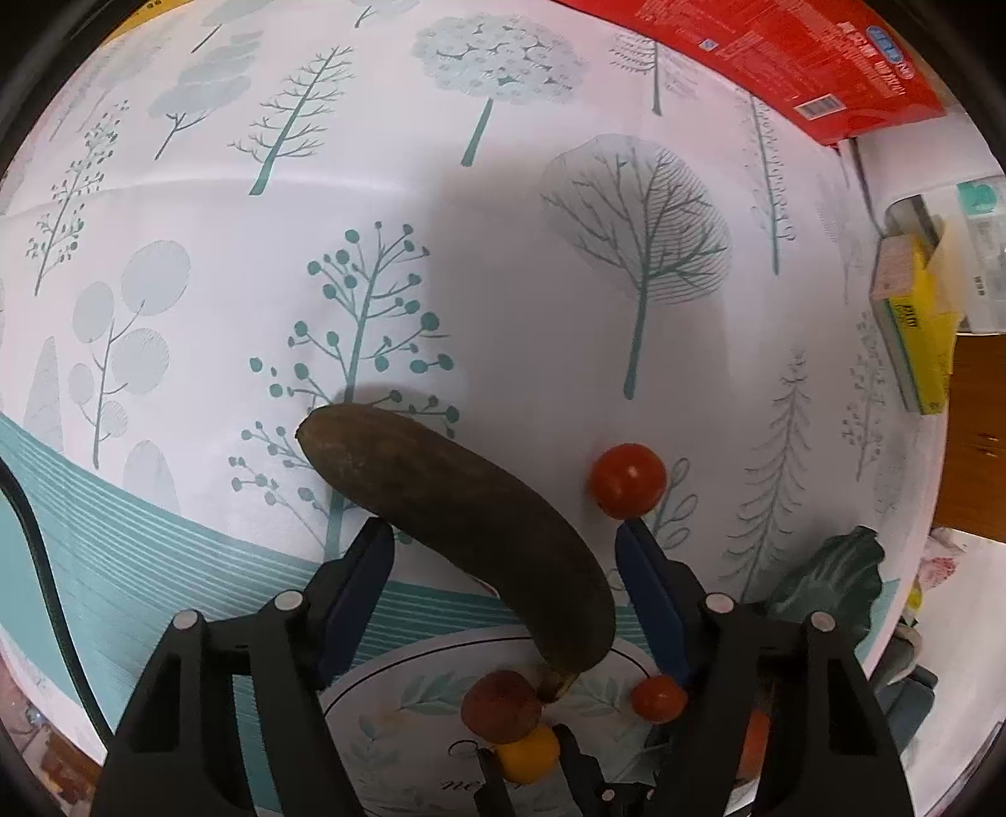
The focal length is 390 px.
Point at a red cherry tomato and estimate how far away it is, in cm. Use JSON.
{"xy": [627, 483], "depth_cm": 12.5}
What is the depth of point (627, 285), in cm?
14.3
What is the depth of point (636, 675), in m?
0.161
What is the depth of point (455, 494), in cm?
10.6
